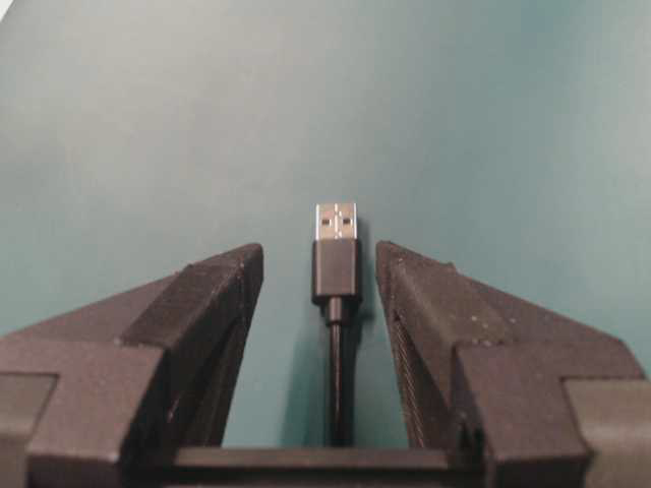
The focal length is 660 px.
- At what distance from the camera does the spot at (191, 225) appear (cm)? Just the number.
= 20.4
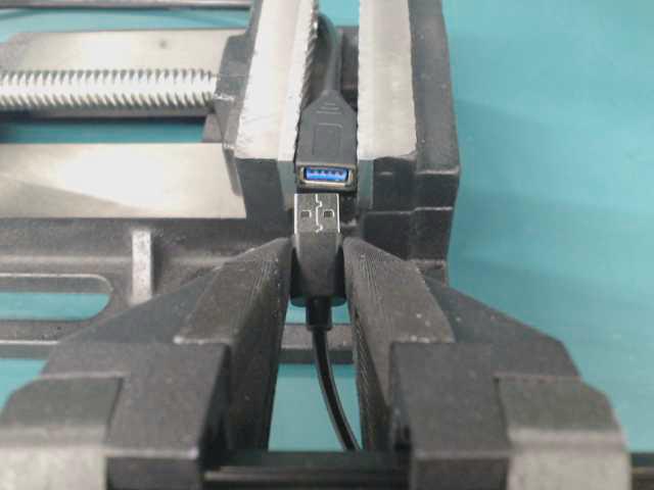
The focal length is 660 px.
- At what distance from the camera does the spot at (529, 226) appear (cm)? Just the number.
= 23.6
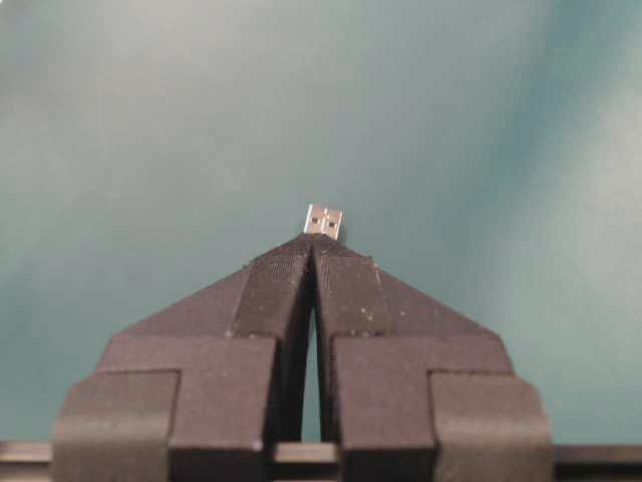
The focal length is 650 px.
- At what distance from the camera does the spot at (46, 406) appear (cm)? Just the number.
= 19.4
